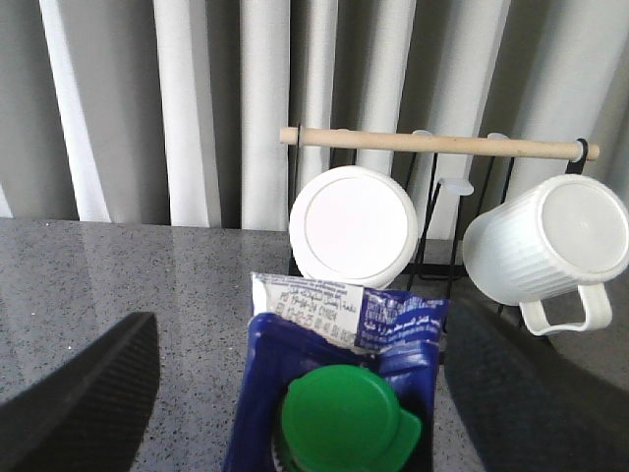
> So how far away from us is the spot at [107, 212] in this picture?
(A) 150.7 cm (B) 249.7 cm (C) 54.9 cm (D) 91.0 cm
C
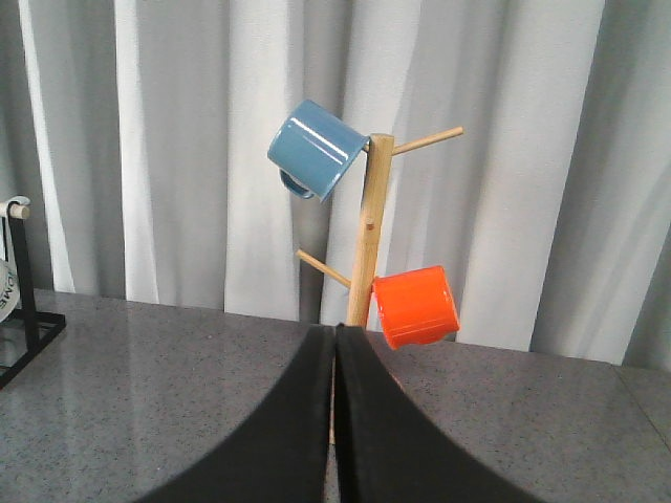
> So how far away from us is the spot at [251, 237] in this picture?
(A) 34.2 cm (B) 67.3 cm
B
